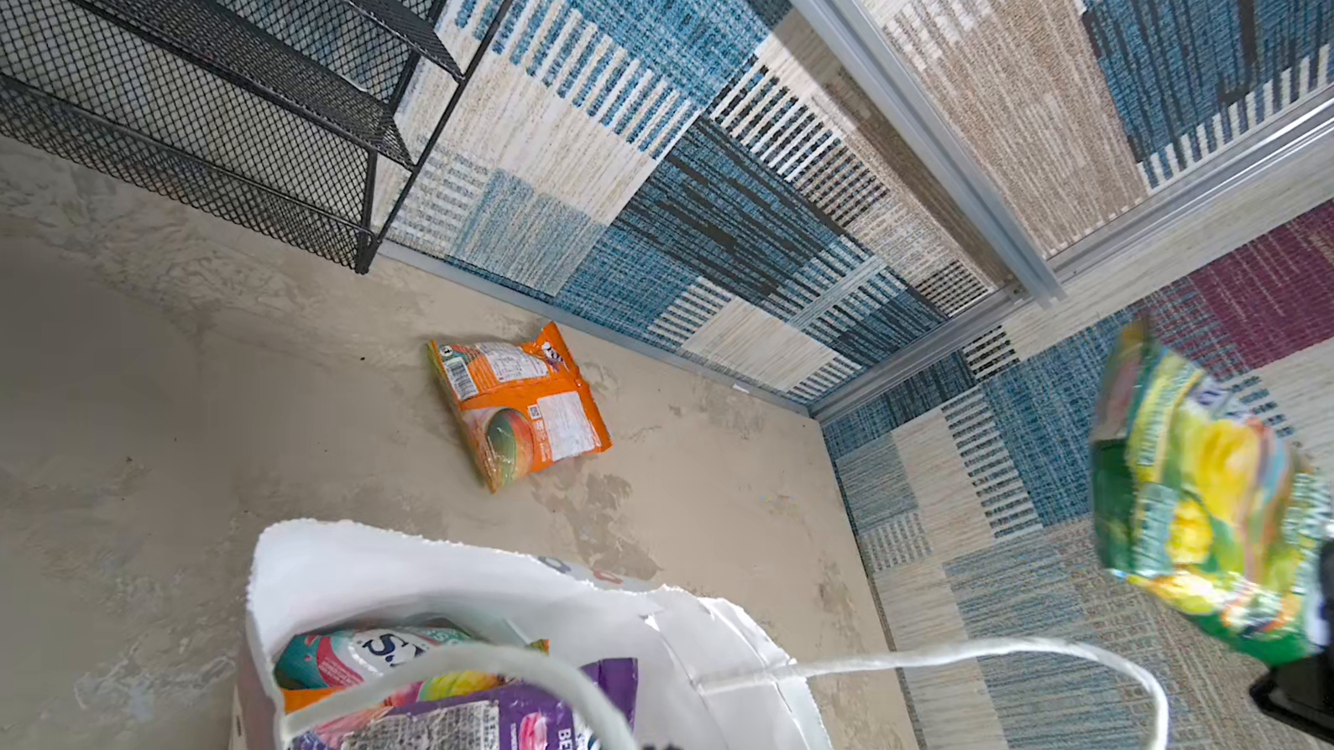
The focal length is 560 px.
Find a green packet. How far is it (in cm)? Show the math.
Position in the image: (1219, 512)
Edges: (1143, 587), (1270, 430)
Apparent size = √((1270 - 1143)² + (587 - 430)²) = 202 px
True size ≈ 9.2 cm
Depth = focal length · true size / apparent size = 560 · 9.2 / 202 = 25.5 cm
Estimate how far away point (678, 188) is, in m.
0.581
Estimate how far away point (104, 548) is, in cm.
31.7
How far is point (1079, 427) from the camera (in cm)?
74.4
